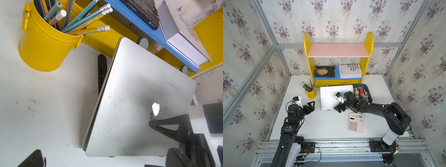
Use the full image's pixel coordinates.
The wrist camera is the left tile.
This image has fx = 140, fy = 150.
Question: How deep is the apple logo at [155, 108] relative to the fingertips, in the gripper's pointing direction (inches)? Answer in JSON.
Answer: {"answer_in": 7.4}

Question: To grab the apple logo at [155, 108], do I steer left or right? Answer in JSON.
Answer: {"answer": "right"}

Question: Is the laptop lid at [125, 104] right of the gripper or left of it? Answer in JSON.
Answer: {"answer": "right"}

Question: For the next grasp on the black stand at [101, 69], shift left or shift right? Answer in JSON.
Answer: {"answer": "left"}

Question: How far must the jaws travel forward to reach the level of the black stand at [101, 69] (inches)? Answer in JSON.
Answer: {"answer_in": 11.8}

